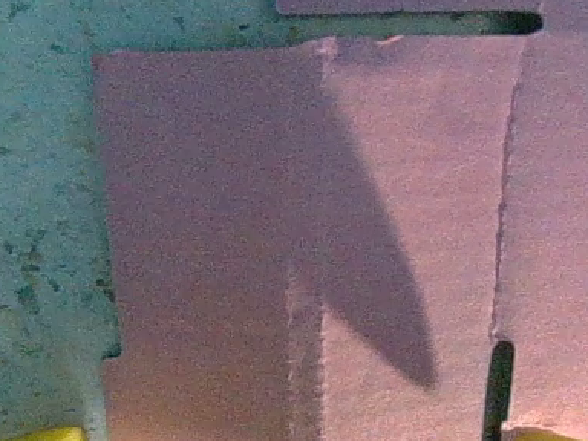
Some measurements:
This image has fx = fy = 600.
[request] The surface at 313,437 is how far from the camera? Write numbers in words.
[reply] ten centimetres
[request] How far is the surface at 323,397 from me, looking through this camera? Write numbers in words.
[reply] ten centimetres
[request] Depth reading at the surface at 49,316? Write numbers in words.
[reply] nine centimetres
